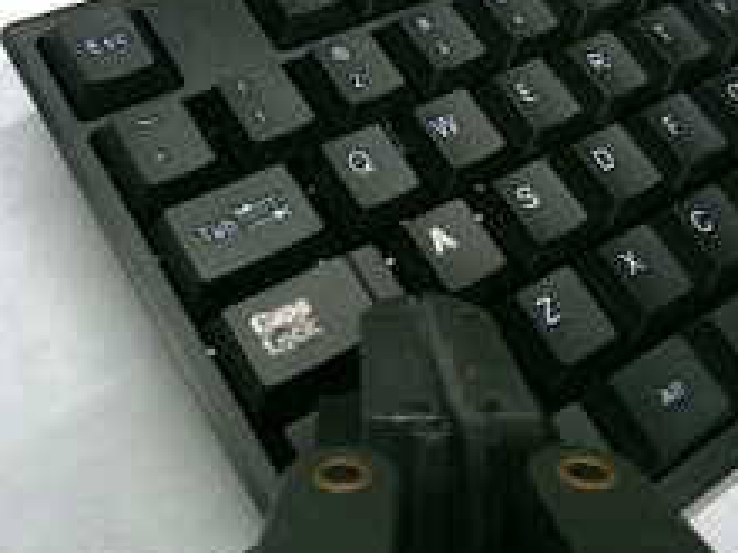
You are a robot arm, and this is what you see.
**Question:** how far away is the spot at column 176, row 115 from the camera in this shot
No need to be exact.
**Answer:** about 119 mm

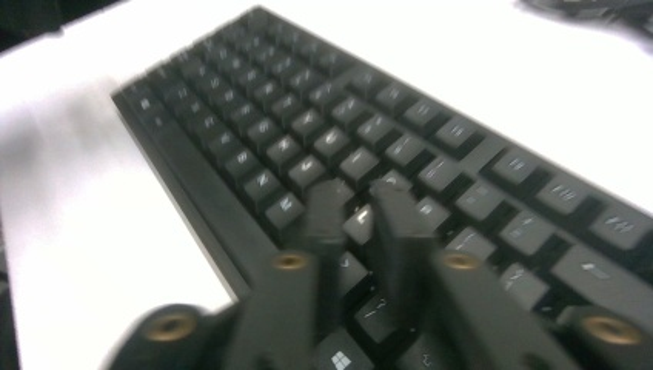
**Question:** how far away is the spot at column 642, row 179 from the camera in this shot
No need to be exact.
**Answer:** about 144 mm

